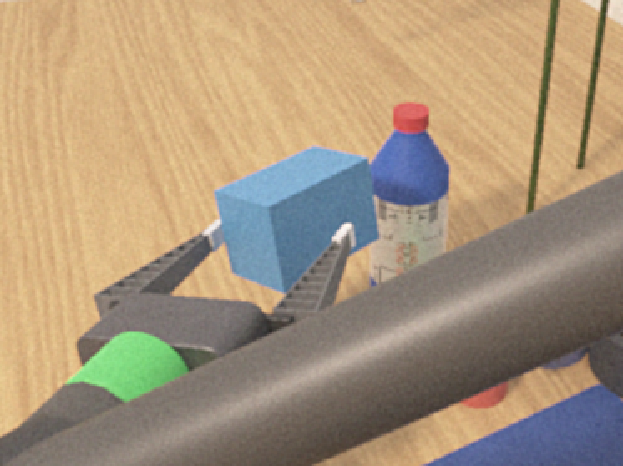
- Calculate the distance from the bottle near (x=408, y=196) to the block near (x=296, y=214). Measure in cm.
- Roughly 15.0 centimetres.
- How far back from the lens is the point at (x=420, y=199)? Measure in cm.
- Roughly 70.2 centimetres.
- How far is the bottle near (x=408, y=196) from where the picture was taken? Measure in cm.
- Roughly 70.0 centimetres.
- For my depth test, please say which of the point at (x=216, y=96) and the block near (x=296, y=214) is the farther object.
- The point at (x=216, y=96).
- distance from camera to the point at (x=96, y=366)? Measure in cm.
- Roughly 43.1 centimetres.
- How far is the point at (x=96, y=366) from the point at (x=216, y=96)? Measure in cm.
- Roughly 74.7 centimetres.
